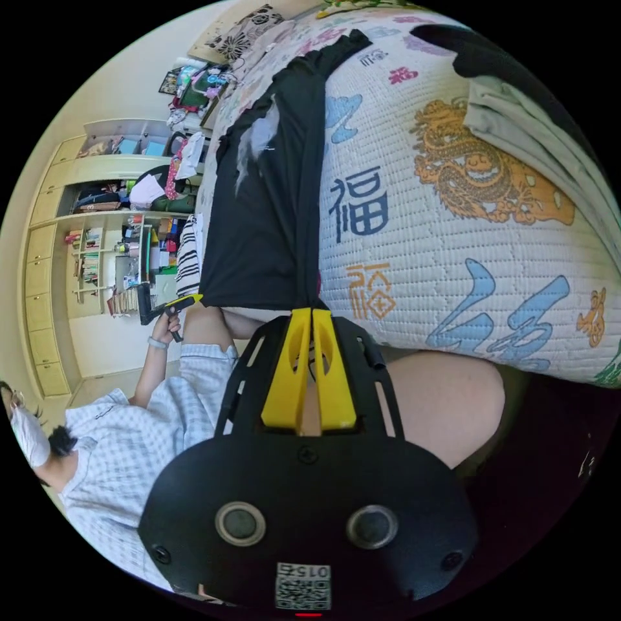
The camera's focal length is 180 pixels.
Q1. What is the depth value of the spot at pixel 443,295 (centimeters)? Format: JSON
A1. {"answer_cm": 16.0}

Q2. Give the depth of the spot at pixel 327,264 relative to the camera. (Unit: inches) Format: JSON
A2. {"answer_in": 10.4}

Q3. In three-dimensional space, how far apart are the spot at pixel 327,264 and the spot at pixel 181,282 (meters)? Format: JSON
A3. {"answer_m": 0.869}

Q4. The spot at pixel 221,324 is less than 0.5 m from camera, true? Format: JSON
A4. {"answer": false}

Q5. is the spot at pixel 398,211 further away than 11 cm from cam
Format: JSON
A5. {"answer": true}

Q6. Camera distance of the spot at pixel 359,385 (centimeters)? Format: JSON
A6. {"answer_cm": 7.1}

